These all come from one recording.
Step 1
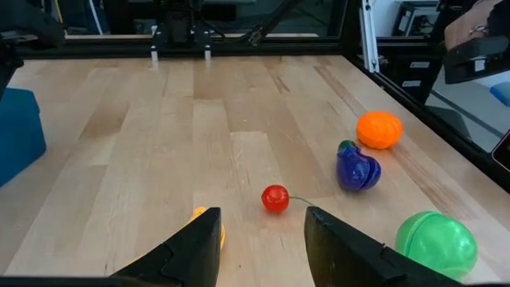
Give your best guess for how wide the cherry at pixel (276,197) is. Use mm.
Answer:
24
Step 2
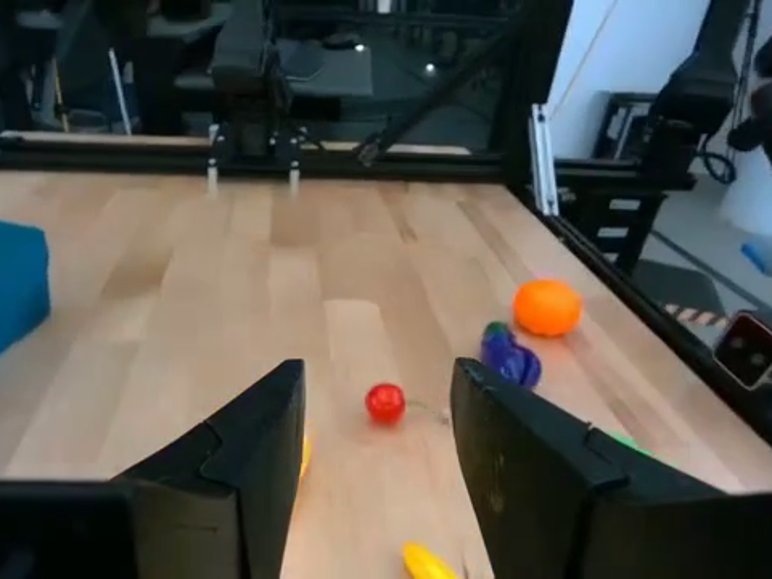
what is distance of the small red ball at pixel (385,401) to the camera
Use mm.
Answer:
318
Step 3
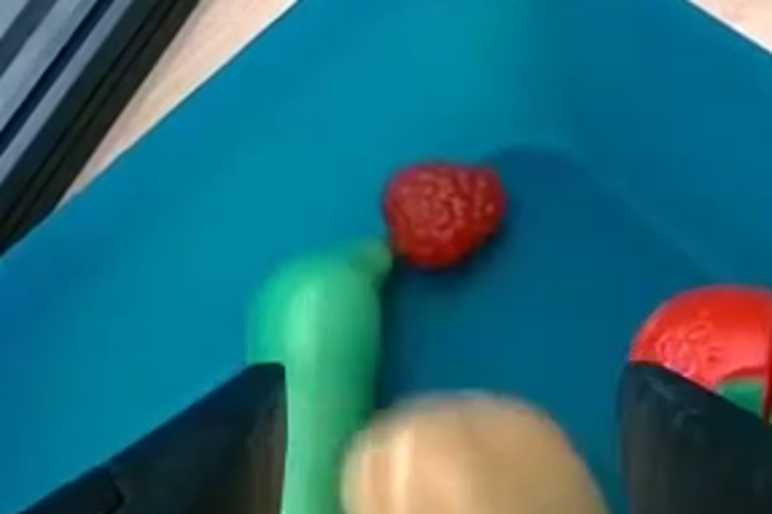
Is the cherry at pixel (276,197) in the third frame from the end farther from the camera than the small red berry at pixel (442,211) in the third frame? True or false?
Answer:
True.
